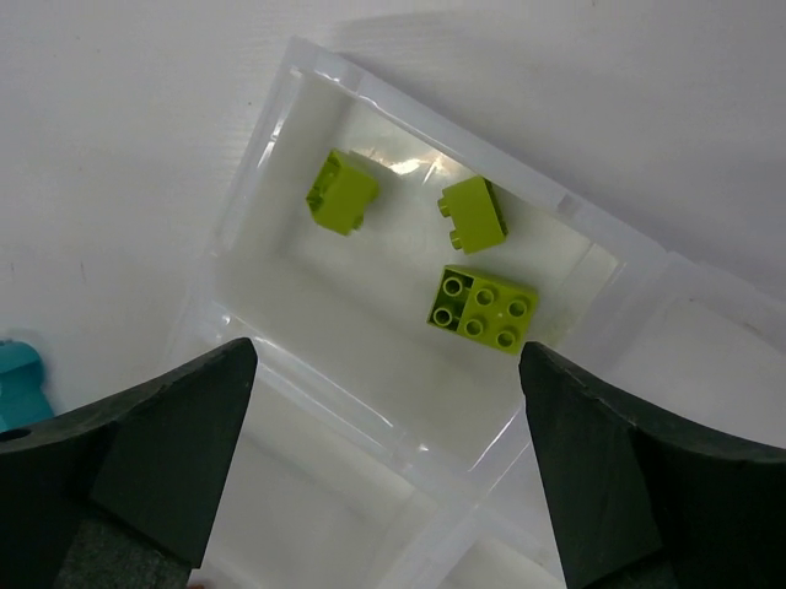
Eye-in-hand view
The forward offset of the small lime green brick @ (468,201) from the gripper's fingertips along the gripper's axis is 8.3 cm.
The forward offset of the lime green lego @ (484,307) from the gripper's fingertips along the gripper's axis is 5.9 cm.
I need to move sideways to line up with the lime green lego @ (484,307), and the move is 4.3 cm to the right.
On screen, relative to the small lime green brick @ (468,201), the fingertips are lower.
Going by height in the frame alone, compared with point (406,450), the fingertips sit higher.
